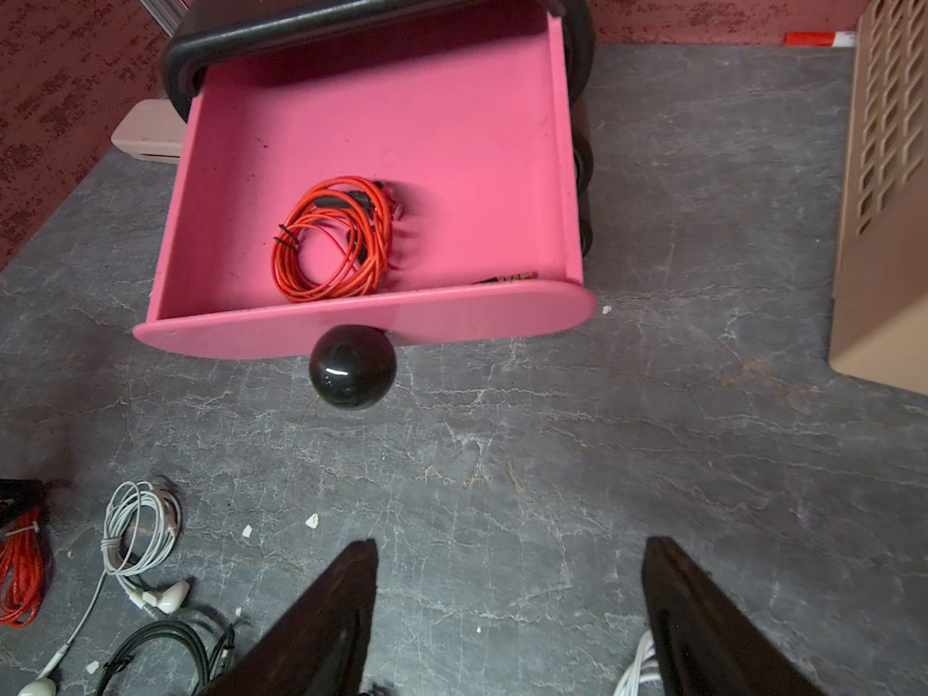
Depth-wise, along the approach, the round black knob @ <355, 354> lies in front of the fingers by 5.6 centimetres.
Centering the claw on the round black knob @ <355, 354> means moving it 5.2 centimetres left and 2.3 centimetres up.
